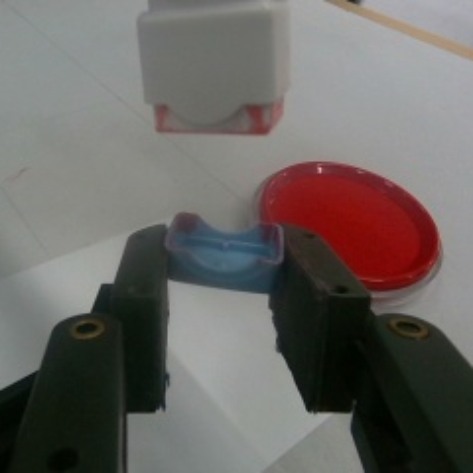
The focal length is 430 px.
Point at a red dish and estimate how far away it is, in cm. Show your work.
Location: (351, 225)
Edge pixels: (280, 170), (434, 273)
Size in the image = sqrt((434 - 280)^2 + (273 - 170)^2) = 185 px
Physical size ≈ 7.6 cm
Distance = focal length * physical size / size in the image = 430 * 7.6 / 185 = 17.7 cm
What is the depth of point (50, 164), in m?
0.214
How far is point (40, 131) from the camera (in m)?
0.234
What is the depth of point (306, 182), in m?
0.197
